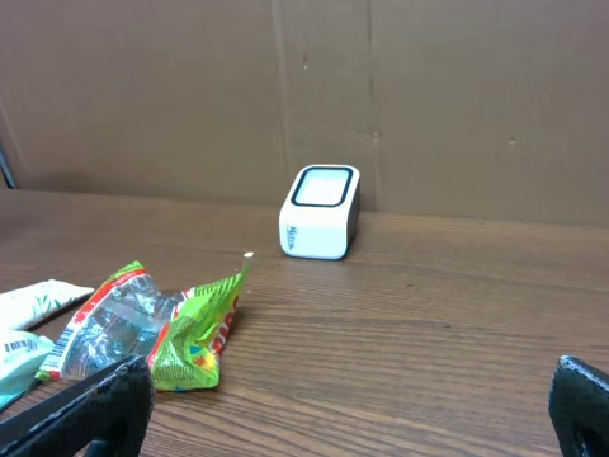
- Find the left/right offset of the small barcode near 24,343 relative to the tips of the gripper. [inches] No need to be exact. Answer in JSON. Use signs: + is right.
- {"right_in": -11}
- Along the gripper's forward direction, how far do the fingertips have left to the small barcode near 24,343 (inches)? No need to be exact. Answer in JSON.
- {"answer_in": 8}
